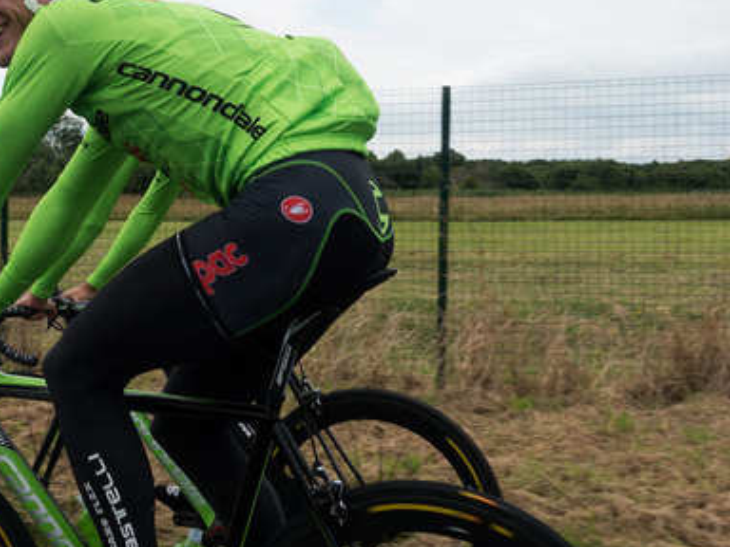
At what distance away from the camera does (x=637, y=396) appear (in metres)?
6.52

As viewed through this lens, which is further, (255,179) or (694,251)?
(694,251)

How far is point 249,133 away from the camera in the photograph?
213 centimetres

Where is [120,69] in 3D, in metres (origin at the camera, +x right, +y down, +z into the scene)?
(-0.56, -0.47, 2.11)

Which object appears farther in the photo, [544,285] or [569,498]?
[544,285]

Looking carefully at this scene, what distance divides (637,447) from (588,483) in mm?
817

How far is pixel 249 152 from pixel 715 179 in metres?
5.94

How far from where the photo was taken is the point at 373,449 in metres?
3.47

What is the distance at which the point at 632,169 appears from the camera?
7.44 m

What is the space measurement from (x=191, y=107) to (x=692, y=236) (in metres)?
6.61

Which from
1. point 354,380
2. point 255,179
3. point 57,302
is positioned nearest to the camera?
point 255,179

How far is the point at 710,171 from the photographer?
7.30 meters

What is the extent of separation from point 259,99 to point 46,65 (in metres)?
0.48

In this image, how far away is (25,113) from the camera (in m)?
2.05

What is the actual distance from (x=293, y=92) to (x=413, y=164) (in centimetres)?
530

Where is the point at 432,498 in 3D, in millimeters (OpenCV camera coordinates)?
(133, 454, 1942)

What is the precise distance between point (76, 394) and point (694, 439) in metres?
4.31

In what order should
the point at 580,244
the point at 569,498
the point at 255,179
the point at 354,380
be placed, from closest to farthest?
the point at 255,179 → the point at 569,498 → the point at 354,380 → the point at 580,244

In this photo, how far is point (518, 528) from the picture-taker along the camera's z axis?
1.88 meters

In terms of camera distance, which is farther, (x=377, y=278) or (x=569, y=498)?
(x=569, y=498)

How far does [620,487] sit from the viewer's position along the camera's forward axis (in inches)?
182

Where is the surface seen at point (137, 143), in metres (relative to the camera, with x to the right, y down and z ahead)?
(-0.55, -0.32, 2.23)

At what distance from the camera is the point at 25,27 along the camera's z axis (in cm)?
229
